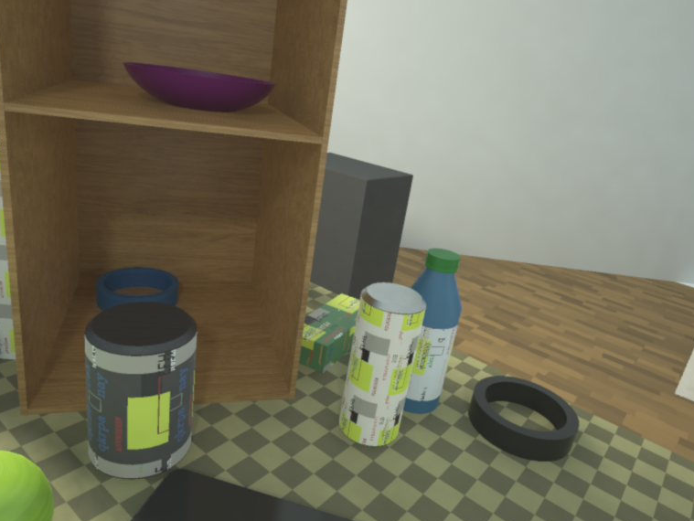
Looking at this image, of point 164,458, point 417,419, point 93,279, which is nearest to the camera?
point 164,458

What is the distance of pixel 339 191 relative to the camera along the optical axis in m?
2.45

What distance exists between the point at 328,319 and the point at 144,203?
0.27m

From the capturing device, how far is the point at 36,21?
0.40 m

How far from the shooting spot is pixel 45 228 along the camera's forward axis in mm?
450

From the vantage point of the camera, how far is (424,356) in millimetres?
470

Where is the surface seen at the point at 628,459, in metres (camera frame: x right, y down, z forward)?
(0.260, 0.183, 0.475)

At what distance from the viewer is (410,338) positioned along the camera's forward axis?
40.2 cm

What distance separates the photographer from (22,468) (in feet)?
0.93

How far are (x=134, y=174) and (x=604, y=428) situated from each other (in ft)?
1.94

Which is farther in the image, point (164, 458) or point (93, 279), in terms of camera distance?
point (93, 279)

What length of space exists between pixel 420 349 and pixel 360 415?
0.09 meters

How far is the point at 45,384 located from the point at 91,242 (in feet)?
0.77

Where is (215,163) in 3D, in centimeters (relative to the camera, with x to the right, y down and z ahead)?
(-16.5, -12.2, 63.8)

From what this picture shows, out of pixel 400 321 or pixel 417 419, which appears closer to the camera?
pixel 400 321

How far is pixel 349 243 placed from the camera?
2467 millimetres

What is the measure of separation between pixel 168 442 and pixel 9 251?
0.18m

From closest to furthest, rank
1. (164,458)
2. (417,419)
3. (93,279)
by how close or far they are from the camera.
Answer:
(164,458) < (417,419) < (93,279)

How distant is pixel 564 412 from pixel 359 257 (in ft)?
6.64

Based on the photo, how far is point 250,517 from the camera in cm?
34.1

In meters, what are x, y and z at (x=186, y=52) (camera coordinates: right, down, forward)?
(-0.183, -0.238, 0.582)

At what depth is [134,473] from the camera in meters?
0.36
